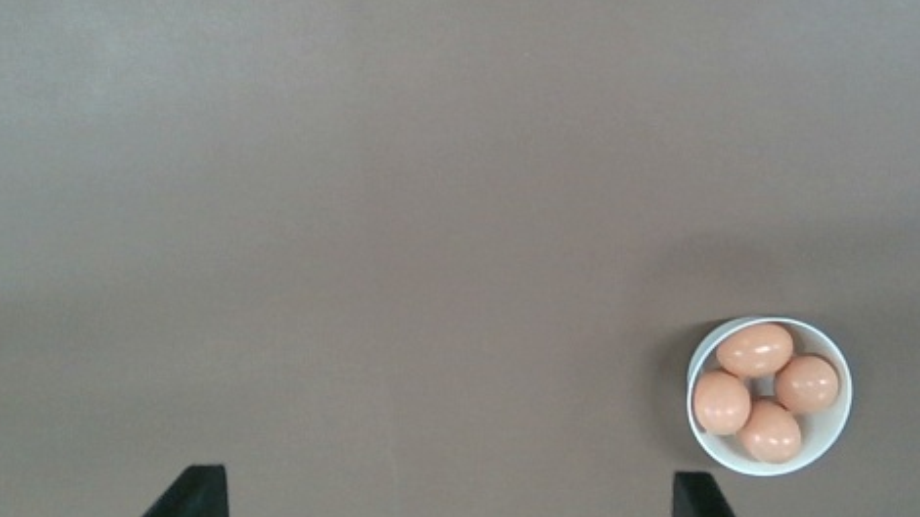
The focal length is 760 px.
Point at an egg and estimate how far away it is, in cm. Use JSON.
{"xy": [721, 394], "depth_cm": 53.2}
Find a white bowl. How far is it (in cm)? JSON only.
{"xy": [821, 427], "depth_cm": 54.6}
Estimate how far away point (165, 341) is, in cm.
56.8
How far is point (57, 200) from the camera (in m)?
0.552
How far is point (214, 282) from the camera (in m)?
0.562
